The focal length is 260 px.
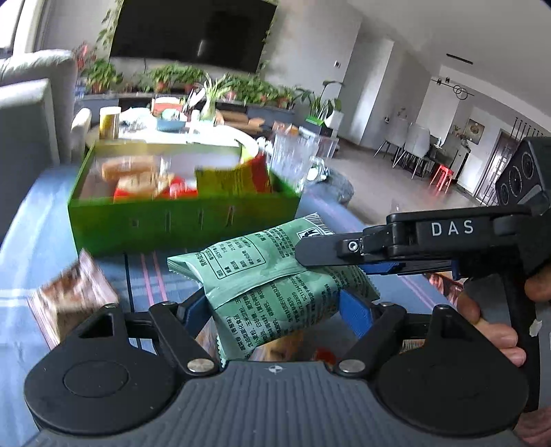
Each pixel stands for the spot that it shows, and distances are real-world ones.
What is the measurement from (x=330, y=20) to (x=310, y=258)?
12.326ft

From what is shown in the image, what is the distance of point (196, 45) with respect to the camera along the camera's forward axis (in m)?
1.987

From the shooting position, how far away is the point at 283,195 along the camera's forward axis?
12.42 inches

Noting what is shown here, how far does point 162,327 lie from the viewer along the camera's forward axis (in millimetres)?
80

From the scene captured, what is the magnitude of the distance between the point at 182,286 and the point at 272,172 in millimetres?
218

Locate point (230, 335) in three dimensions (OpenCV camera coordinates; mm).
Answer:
(-23, 53, 121)

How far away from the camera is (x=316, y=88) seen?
308.1 centimetres

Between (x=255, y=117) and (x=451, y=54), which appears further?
(x=451, y=54)

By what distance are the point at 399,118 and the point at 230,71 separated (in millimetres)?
3067

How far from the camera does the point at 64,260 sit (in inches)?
8.25

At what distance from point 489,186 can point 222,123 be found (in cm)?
546.2

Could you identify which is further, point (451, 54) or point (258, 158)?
point (451, 54)

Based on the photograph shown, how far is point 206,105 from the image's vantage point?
47.94 inches

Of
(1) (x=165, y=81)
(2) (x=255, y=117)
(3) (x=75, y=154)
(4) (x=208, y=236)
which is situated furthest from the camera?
(2) (x=255, y=117)

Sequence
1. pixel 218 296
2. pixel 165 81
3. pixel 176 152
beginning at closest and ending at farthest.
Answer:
pixel 218 296 < pixel 176 152 < pixel 165 81

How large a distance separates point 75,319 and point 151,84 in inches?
98.81

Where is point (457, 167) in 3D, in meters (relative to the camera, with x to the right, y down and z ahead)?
(3.974, -1.371, 4.520)

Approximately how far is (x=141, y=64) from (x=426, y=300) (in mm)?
2698

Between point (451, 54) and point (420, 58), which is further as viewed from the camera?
point (420, 58)

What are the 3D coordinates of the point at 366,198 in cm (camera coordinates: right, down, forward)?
(85.6, -30.6, 233.4)

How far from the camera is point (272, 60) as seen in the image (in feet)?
8.371

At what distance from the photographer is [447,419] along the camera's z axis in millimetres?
34

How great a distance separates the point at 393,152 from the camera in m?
4.570
